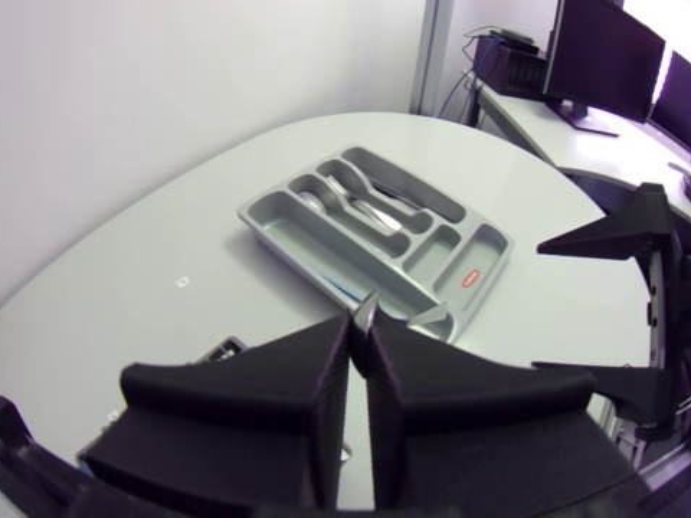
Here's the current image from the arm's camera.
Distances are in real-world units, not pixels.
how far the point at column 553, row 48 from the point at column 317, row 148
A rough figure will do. about 859 mm
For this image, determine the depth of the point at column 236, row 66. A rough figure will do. about 593 mm
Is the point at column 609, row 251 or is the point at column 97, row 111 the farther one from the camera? the point at column 97, row 111
